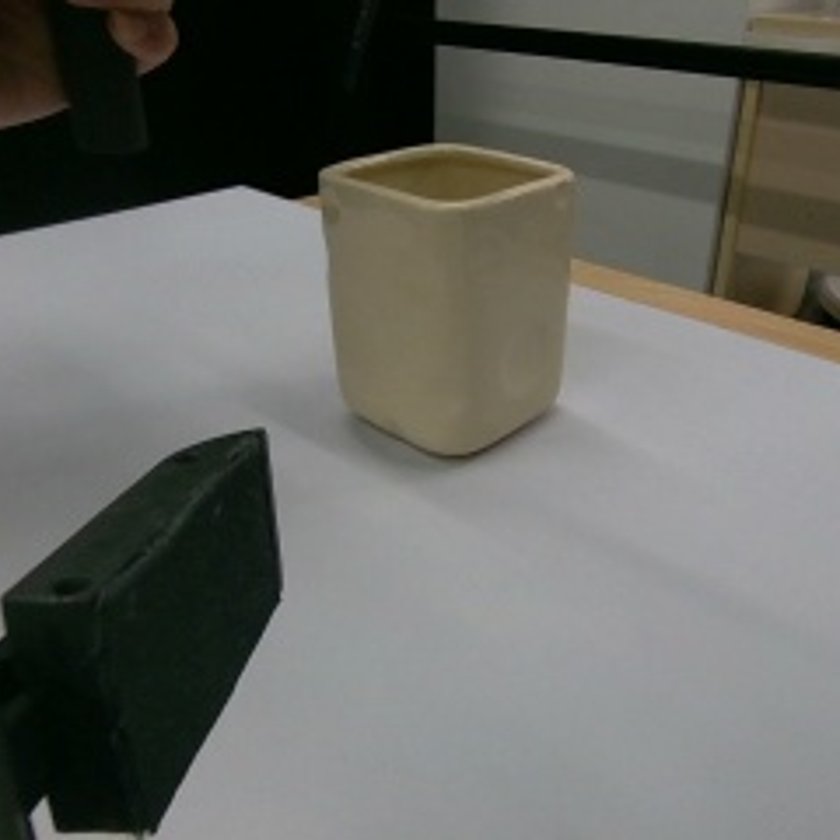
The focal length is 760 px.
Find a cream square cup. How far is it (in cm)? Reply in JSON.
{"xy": [449, 218], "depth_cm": 25.5}
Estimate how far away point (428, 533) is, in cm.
27.3
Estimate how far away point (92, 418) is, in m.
0.335
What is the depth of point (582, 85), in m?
1.544
